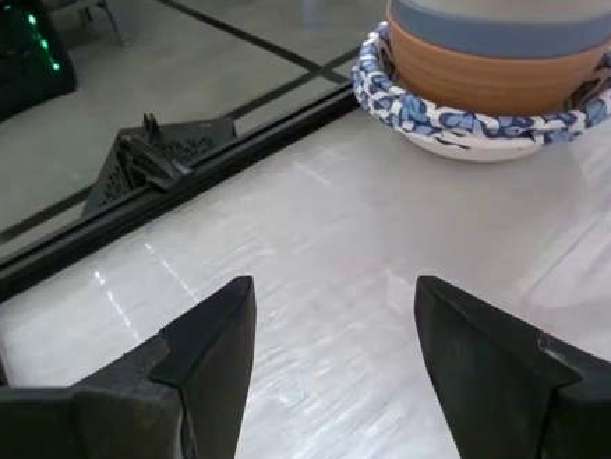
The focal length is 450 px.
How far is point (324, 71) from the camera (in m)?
1.824
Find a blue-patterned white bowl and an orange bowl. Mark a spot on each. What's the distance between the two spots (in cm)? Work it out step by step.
Blue-patterned white bowl: pixel (451, 127), depth ≈ 26.8 cm
Orange bowl: pixel (498, 85), depth ≈ 25.7 cm
Difference across the image ≈ 3.2 cm
Depth difference = 26.8 - 25.7 = 1.1 cm
Total distance = sqrt(difference across the image^2 + depth difference^2) = sqrt(3.2^2 + 1.1^2) = 3.4 cm
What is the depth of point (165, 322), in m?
0.277
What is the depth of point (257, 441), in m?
0.220
